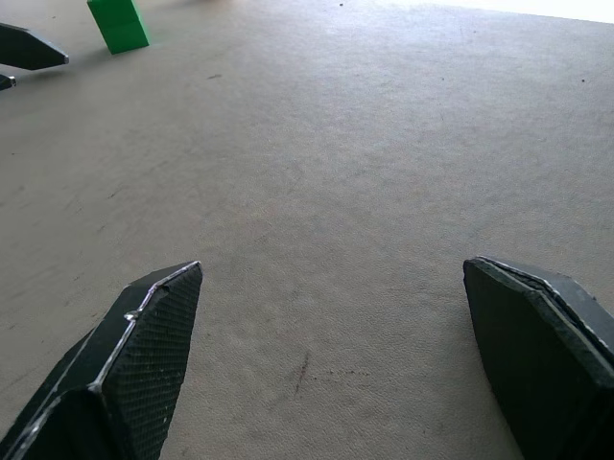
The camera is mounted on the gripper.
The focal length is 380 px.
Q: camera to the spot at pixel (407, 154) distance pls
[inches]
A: about 5.8 inches
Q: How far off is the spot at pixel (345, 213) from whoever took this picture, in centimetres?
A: about 13.1 centimetres
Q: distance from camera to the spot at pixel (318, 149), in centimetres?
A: about 16.0 centimetres
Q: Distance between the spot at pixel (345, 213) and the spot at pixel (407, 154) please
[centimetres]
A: about 3.9 centimetres
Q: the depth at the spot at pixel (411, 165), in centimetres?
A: about 14.3 centimetres
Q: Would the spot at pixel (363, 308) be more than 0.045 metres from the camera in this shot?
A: yes
